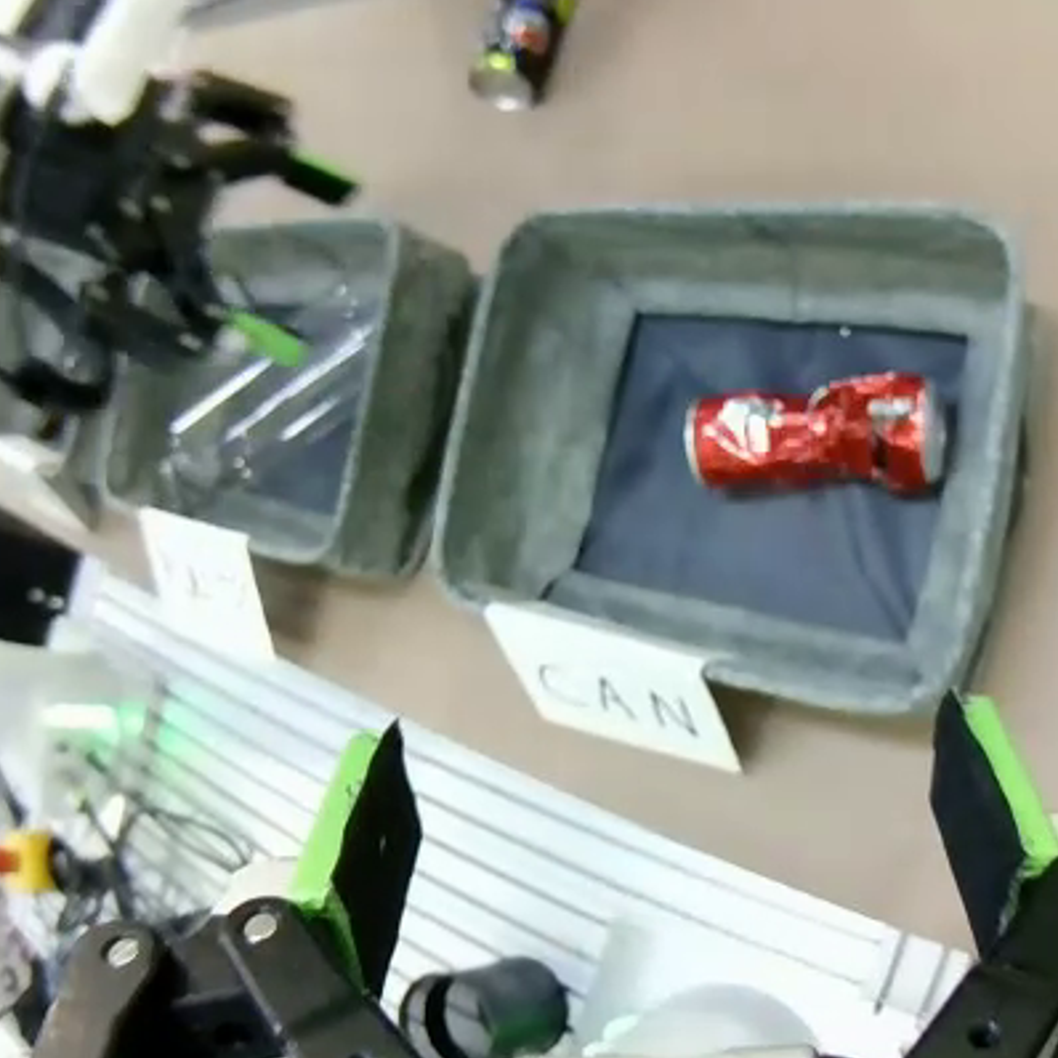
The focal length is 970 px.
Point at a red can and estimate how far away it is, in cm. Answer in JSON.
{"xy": [870, 426], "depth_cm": 45.1}
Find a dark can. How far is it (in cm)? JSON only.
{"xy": [535, 9], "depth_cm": 66.6}
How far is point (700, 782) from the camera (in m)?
0.51
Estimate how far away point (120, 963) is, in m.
0.09
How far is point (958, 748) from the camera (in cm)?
13.1
